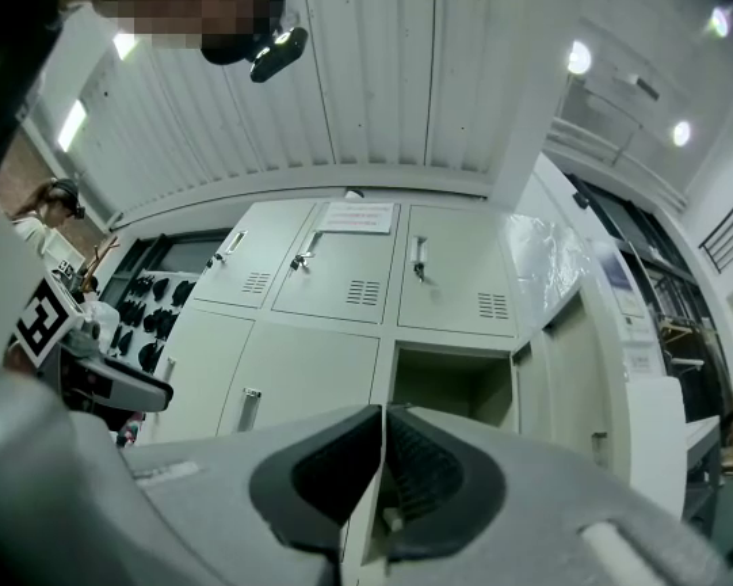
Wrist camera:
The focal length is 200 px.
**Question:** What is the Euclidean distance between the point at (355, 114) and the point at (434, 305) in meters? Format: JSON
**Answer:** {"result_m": 1.549}

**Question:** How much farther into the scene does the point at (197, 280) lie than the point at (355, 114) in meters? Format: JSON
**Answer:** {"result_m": 0.434}

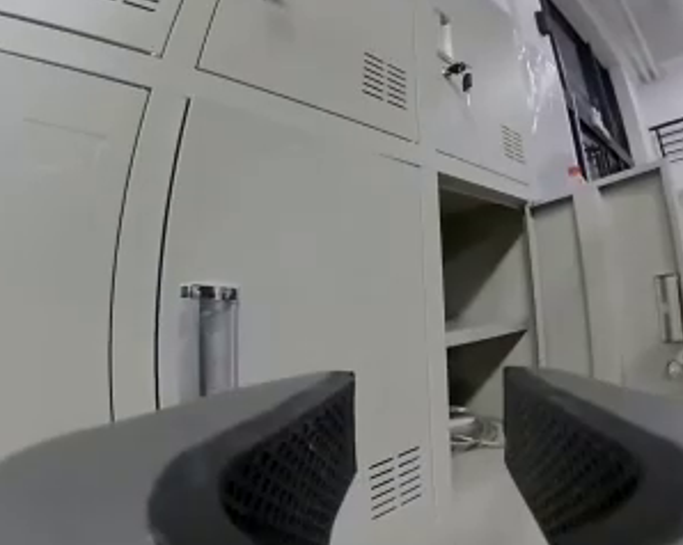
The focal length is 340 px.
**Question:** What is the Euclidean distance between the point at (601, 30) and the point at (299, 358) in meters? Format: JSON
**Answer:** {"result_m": 5.944}

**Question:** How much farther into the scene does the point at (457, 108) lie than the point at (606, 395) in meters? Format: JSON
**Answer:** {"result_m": 0.363}

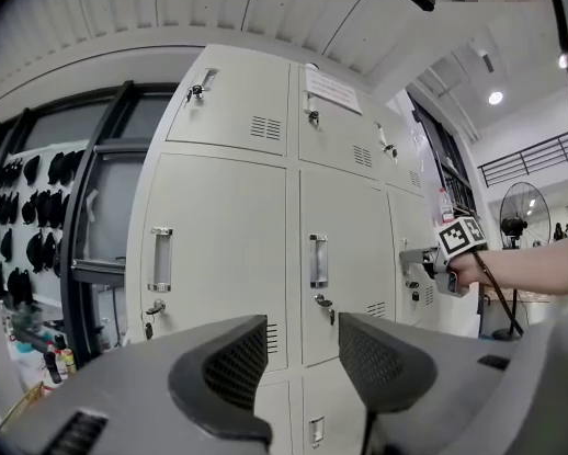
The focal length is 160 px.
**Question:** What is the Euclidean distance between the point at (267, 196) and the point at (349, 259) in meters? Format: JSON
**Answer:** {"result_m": 0.228}

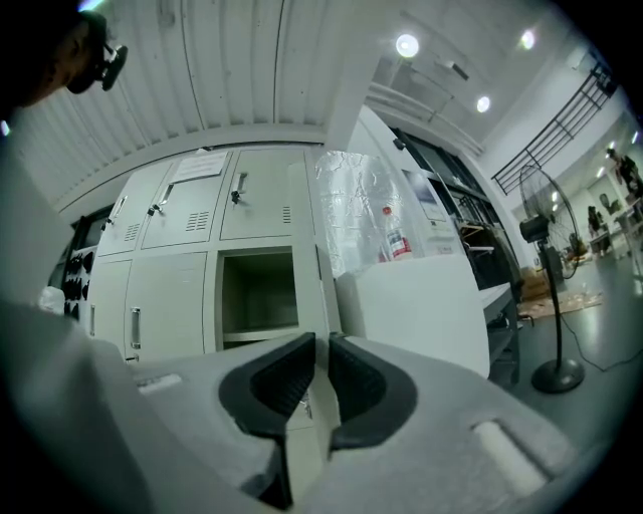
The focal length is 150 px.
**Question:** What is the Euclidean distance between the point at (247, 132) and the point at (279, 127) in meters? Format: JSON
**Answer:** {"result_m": 0.312}

